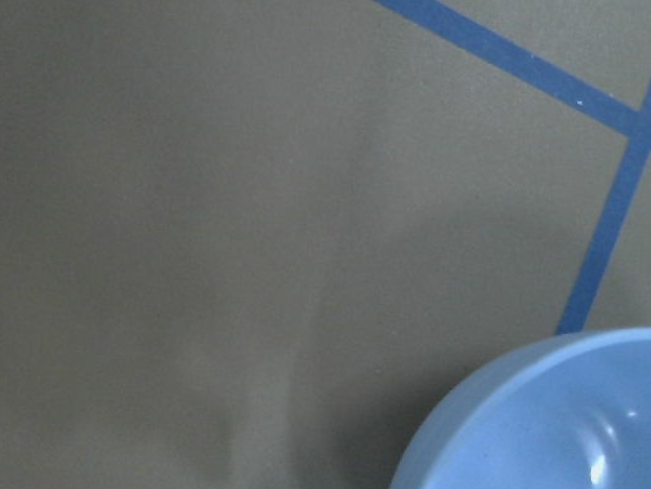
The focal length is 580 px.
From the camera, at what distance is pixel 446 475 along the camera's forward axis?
0.599 feet

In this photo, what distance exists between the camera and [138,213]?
173 millimetres

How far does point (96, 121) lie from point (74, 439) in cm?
9.3

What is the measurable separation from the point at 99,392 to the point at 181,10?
11.5 cm

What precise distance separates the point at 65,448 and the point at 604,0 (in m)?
0.228

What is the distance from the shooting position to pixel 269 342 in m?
0.182

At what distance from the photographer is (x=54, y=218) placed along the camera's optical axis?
0.169 meters

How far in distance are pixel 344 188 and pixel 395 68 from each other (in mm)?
42

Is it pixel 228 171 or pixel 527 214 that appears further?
pixel 527 214

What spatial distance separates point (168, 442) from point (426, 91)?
0.137 m

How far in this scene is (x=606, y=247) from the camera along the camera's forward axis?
0.672 ft

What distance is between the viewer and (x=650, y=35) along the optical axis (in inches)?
8.11

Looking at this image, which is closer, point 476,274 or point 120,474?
point 120,474

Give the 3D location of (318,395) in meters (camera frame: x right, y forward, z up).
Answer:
(-0.002, 0.185, -0.049)

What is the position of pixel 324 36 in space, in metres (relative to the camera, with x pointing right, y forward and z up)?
(0.000, 0.183, 0.064)

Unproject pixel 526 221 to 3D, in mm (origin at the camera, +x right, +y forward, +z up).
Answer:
(69, 198, 8)

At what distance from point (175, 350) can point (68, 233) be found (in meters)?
0.046

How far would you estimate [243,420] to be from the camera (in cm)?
18.0

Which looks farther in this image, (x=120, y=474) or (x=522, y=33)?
(x=522, y=33)

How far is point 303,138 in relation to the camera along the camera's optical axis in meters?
0.182

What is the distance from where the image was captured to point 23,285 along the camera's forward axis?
167 mm
